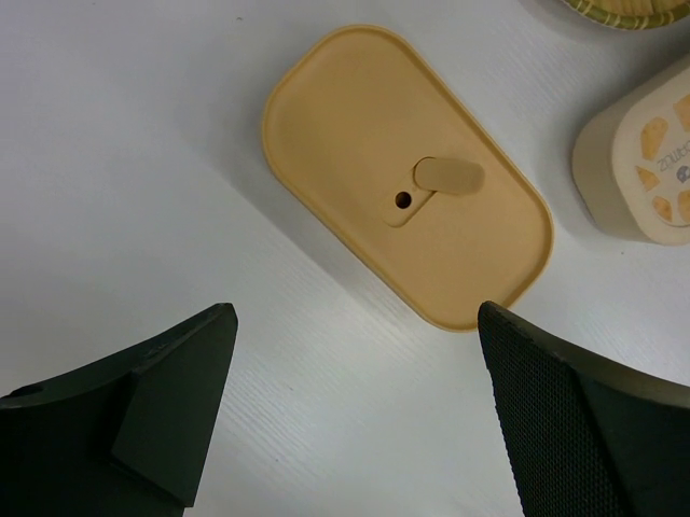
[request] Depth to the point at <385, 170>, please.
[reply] Its depth is about 23.9 centimeters.
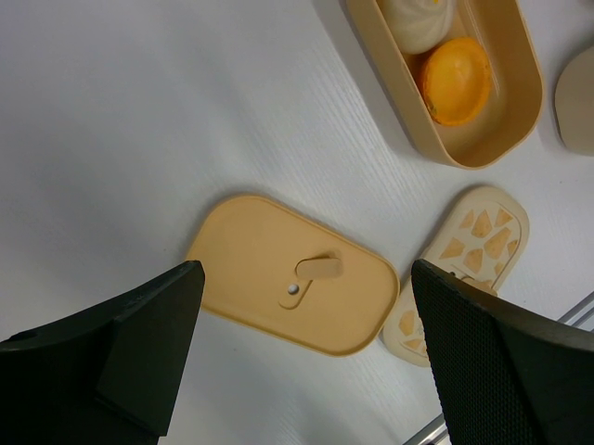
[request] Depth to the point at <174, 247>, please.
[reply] Its depth is about 27.1 centimeters.
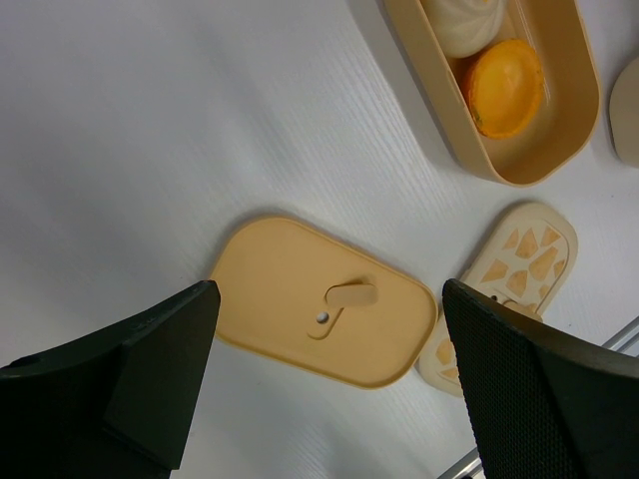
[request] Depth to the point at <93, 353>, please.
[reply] Its depth is about 7.9 centimeters.
